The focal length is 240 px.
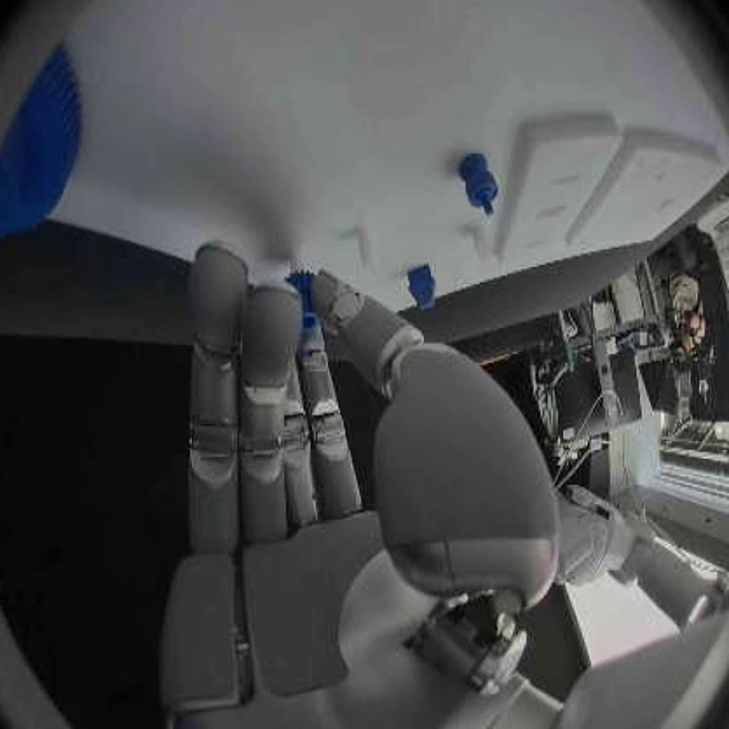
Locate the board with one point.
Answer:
(299, 84)

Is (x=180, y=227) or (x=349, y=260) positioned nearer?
(x=180, y=227)

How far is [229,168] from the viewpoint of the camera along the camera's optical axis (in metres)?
0.064

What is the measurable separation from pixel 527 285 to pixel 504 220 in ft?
0.651

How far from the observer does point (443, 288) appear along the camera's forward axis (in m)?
0.221

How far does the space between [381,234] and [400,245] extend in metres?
0.018

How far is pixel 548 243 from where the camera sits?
0.483 feet

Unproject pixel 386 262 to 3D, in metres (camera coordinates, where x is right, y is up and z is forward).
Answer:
(0.015, 0.056, 0.156)

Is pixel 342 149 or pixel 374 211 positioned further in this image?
pixel 374 211

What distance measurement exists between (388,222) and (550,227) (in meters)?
0.117

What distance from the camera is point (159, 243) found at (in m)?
0.077

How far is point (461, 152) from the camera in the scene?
79 millimetres

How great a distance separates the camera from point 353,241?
0.127 m

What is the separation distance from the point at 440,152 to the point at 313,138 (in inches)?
1.97

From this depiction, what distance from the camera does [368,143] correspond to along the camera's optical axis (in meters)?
0.072

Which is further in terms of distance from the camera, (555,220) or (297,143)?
(555,220)

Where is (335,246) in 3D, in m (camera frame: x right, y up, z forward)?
(-0.016, 0.054, 0.127)

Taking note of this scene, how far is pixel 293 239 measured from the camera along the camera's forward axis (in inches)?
4.40
